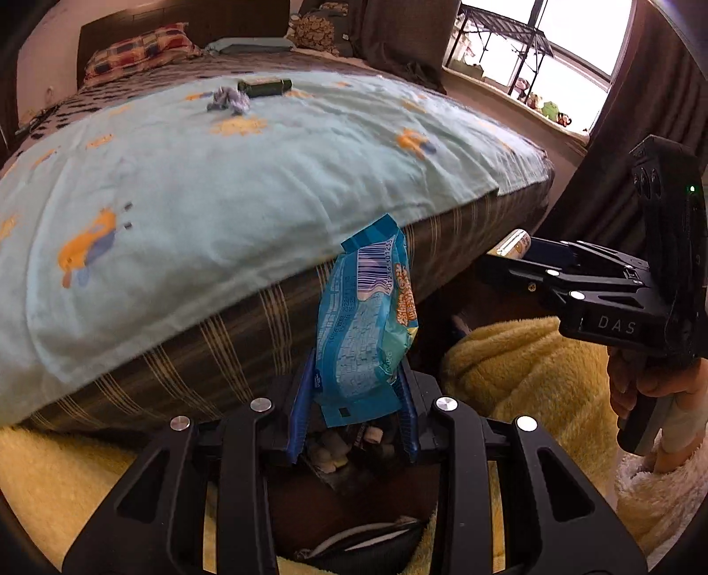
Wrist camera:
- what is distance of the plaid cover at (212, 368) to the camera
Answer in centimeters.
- 15.0 centimeters
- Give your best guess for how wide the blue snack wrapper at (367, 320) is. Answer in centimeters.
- 4.5 centimeters
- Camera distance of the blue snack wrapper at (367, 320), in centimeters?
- 11.5 centimeters
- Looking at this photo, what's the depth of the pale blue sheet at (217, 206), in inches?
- 5.6 inches
